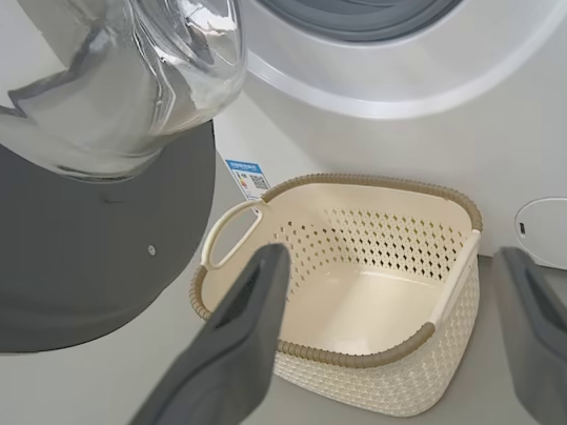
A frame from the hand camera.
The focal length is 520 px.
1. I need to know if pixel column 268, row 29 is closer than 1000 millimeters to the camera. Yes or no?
Yes
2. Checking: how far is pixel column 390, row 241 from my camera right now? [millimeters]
Approx. 612 millimeters
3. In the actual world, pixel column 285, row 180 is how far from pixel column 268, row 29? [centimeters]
Approx. 21.8 centimeters
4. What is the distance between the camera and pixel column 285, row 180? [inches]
Approx. 27.4 inches
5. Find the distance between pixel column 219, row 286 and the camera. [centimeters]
Approx. 56.7 centimeters
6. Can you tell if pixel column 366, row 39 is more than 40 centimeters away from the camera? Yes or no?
Yes
